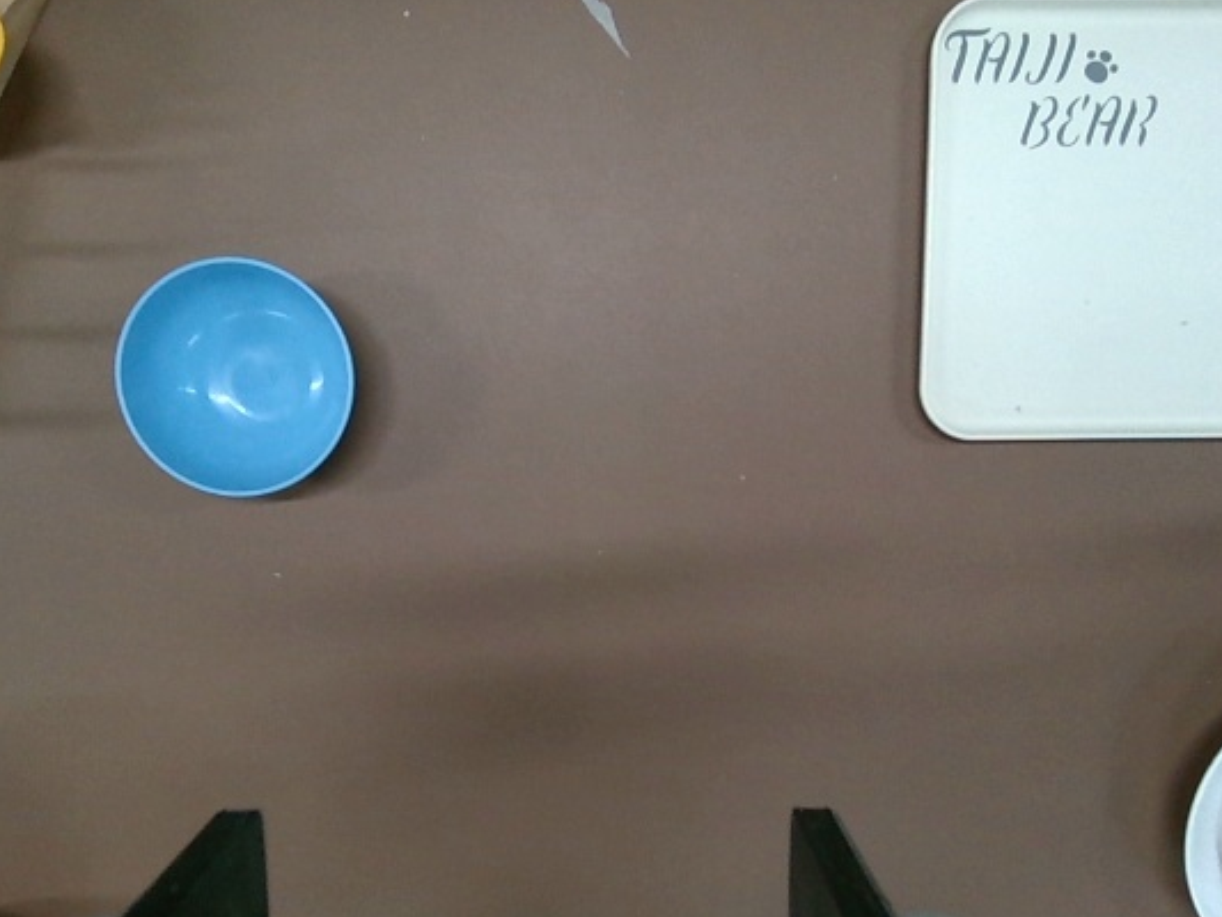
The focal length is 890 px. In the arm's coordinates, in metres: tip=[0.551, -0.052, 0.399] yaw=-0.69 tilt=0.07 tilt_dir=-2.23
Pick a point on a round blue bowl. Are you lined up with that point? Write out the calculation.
Round blue bowl: at (237, 372)
Where the gripper would land: (569, 492)
Gap right in the picture ≈ -0.199 m
Gap up in the picture ≈ 0.079 m
Picture right, in the arm's axes = (cos(yaw), sin(yaw)) = (cos(-0.69), sin(-0.69)) = (0.771, -0.637)
Picture up, in the arm's axes = (-sin(yaw), cos(yaw)) = (0.637, 0.771)
Move = gap right × picture right + gap up × picture up = -0.199 × (0.771, -0.637) + 0.079 × (0.637, 0.771) = (-0.103, 0.188) m
Target = tip + move = (0.551, -0.052) + (-0.103, 0.188) = (0.448, 0.136) m
Distance to move = √((-0.103)² + 0.188²) = 0.214 m
Lined up (within 0.02 m)? 0.214 ≥ 0.02, so no
